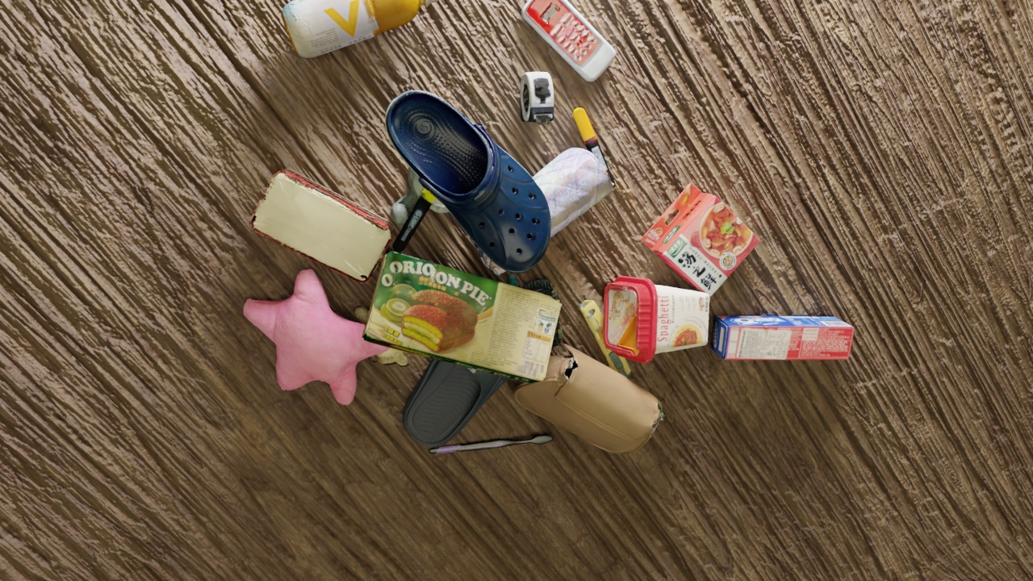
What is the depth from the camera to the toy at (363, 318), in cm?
101.8
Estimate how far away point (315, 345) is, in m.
0.961
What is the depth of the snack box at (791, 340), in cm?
112.8
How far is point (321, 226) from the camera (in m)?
0.921
